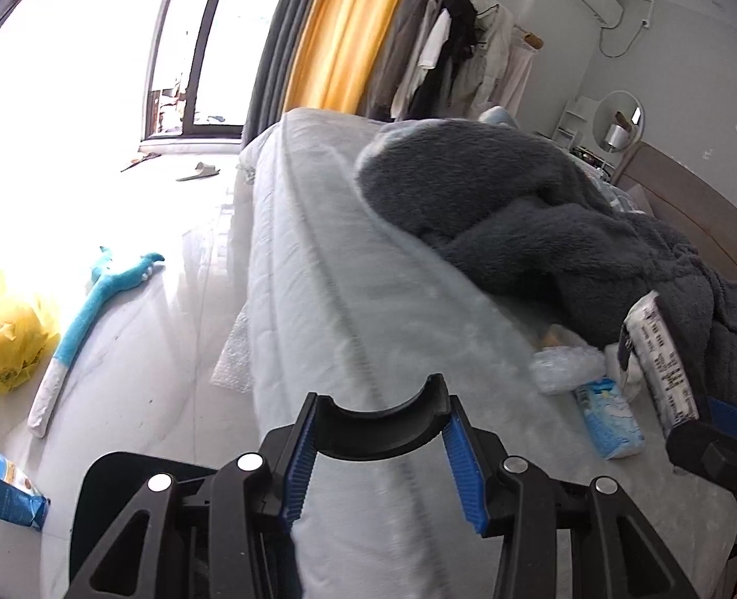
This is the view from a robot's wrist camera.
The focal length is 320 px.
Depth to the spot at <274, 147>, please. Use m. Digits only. 0.753
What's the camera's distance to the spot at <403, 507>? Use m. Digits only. 0.128
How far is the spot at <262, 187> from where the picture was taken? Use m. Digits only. 0.639
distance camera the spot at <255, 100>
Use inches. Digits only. 56.1
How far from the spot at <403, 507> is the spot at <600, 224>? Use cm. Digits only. 29.3
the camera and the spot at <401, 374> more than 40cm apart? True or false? False.
